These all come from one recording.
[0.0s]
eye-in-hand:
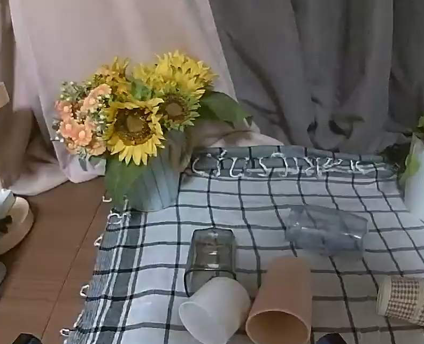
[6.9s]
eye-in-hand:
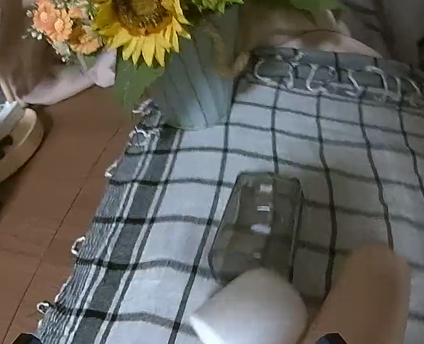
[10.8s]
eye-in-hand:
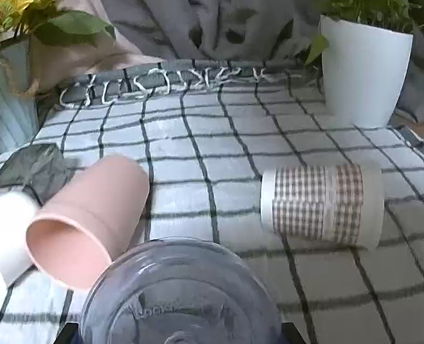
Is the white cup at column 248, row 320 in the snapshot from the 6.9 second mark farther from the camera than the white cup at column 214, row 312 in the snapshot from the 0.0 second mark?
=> no
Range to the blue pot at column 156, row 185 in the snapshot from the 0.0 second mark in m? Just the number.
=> 0.554
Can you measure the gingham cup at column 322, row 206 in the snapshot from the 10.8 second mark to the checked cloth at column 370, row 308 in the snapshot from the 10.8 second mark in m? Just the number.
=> 0.081
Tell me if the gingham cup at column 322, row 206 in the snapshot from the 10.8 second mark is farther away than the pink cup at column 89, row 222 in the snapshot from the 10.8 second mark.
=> yes
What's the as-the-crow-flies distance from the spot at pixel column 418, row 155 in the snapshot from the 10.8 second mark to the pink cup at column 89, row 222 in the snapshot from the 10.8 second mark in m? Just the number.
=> 0.405
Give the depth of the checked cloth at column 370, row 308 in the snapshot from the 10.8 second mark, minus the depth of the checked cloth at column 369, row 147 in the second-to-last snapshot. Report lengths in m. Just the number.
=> -0.169
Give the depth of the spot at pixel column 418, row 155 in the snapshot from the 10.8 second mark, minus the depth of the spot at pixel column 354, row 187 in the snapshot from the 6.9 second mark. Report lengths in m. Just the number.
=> 0.053
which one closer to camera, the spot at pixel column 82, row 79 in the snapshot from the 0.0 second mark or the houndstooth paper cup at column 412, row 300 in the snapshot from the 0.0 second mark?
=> houndstooth paper cup at column 412, row 300 in the snapshot from the 0.0 second mark
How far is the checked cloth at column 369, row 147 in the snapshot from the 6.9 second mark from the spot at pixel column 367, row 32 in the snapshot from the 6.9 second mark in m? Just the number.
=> 0.222
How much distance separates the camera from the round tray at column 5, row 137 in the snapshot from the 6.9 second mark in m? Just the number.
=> 0.429
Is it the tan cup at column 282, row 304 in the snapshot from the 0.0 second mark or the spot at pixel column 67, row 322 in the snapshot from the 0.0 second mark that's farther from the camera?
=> spot at pixel column 67, row 322 in the snapshot from the 0.0 second mark
